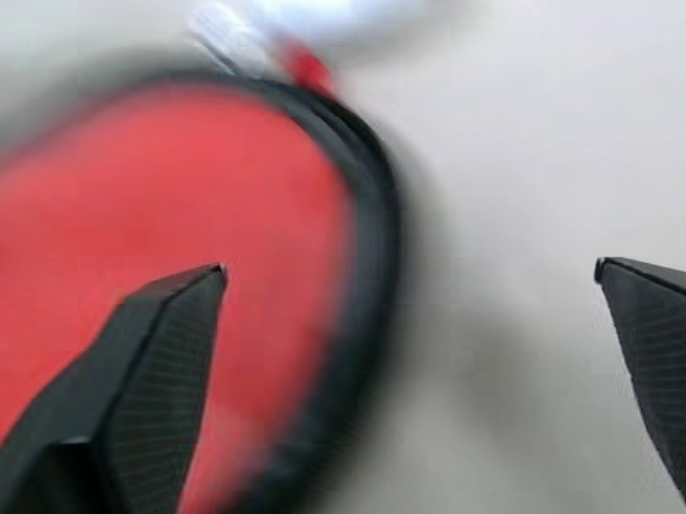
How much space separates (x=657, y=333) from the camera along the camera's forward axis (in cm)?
8.3

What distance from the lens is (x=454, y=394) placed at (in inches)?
5.74

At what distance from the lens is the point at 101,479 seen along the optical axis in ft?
0.201

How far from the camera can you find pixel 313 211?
0.170 m

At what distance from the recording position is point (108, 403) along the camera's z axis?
2.44 inches

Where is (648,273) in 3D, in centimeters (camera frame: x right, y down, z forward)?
(4.7, 0.3, 8.7)

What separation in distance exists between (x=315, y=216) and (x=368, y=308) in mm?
34

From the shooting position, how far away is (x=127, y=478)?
2.55 inches

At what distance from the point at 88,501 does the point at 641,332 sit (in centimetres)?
7.9

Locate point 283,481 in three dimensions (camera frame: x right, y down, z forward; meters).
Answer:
(-0.014, 0.052, 0.135)

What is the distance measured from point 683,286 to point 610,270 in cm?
2.2

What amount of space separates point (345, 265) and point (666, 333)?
0.088 m

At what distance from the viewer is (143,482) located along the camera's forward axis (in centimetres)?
6.8

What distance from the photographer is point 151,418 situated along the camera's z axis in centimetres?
7.0

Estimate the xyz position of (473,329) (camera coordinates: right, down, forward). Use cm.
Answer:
(3.5, 1.9, 15.3)

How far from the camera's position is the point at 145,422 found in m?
0.069
